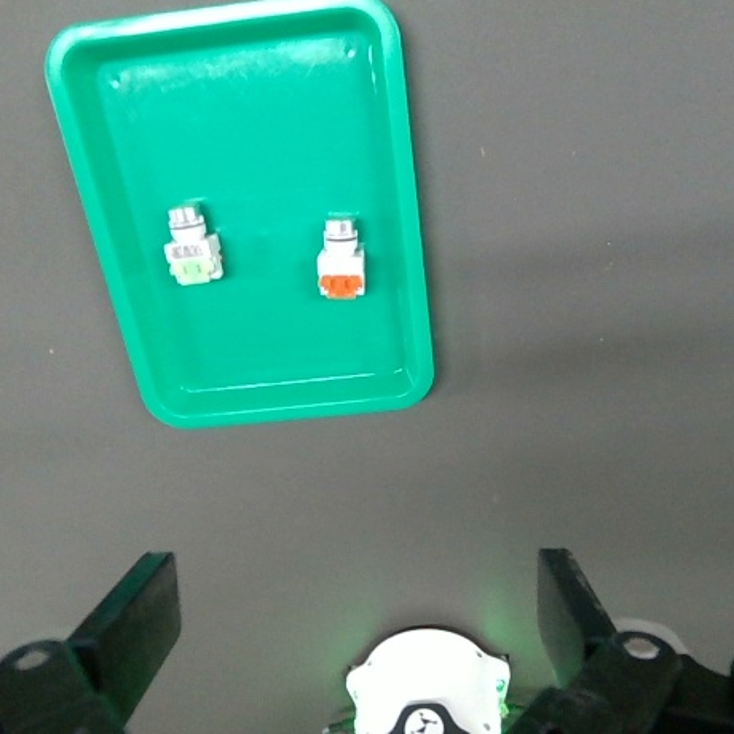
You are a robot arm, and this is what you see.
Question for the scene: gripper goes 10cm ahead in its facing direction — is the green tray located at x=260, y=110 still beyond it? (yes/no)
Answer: Yes
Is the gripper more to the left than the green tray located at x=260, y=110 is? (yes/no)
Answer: No
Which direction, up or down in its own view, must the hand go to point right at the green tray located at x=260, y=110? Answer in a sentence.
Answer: In the camera picture, the vertical way to aim at the green tray located at x=260, y=110 is up.
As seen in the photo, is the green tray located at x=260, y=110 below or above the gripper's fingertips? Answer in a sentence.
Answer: The green tray located at x=260, y=110 appears above the gripper's fingertips in the photo.
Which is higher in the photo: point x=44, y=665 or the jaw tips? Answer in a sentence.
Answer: In the photo, the jaw tips appear higher than point x=44, y=665.
